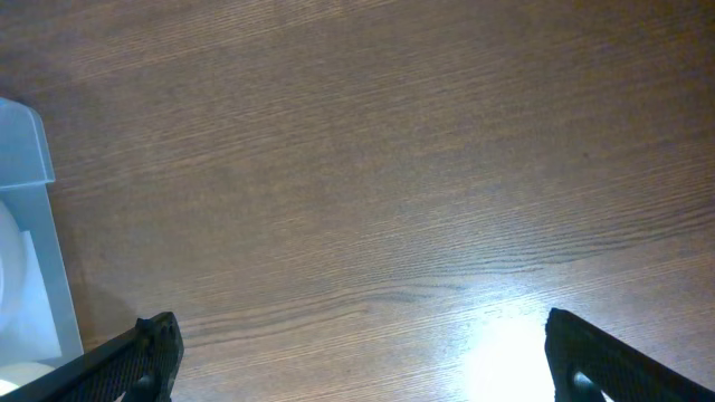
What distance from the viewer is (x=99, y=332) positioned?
0.35 meters

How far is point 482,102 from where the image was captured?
333 mm

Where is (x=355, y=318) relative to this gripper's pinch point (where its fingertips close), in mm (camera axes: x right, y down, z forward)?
(2, 79, 251)

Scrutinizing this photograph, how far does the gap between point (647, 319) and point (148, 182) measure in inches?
19.42

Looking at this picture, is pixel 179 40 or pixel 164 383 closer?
pixel 164 383

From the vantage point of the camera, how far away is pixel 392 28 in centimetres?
32.9

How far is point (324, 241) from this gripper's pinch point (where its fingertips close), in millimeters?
248

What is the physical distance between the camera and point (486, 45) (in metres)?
0.33

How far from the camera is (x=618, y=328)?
346mm

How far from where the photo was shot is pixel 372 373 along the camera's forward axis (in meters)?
0.35

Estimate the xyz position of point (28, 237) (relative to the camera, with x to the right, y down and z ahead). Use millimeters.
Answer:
(-305, 35, 336)

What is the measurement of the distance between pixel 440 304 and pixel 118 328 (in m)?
0.31

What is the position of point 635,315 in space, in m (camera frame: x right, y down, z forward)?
(0.270, 0.112, 0.345)

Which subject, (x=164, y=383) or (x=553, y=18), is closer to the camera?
(x=164, y=383)

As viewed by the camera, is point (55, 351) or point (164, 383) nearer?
point (164, 383)

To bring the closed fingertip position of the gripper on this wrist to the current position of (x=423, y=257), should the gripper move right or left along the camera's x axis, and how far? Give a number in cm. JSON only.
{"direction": "right", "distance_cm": 6.6}

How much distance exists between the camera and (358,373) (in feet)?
1.15

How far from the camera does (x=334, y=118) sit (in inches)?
13.15

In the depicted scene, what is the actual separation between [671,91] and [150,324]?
0.44 meters

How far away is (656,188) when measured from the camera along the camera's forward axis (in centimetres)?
33.8

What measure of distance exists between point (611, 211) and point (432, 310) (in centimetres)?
19.3

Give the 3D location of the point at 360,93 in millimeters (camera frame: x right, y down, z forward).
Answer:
(6, -98, 332)

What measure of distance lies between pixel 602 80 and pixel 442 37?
0.504ft

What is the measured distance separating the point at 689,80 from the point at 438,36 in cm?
23.6

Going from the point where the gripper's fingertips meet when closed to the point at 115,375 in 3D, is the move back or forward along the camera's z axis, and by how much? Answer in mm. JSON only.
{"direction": "back", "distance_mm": 22}
